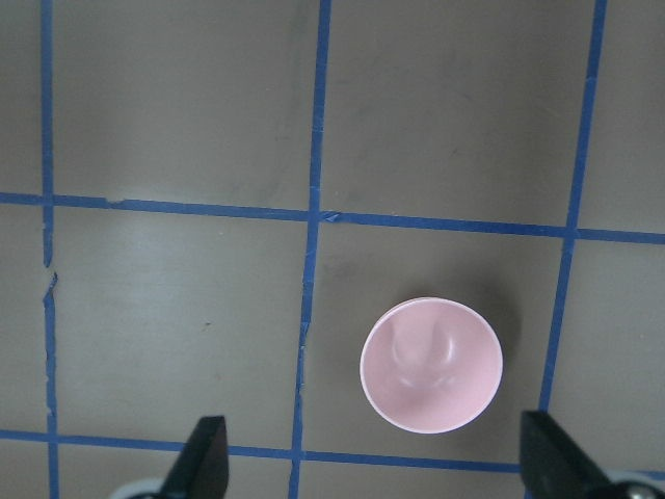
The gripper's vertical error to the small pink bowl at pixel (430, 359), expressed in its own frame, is 7.6 centimetres down.
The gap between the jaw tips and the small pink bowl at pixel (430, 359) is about 31.4 centimetres.
